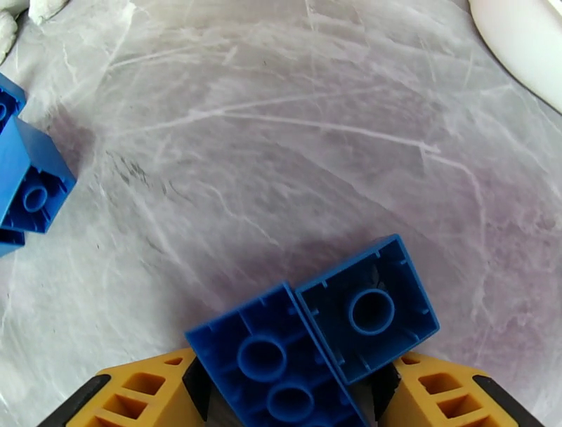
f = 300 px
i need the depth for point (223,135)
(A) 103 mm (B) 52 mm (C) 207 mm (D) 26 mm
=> A
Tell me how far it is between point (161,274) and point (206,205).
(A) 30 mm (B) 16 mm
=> A
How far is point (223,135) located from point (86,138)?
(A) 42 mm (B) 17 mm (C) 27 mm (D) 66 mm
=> D
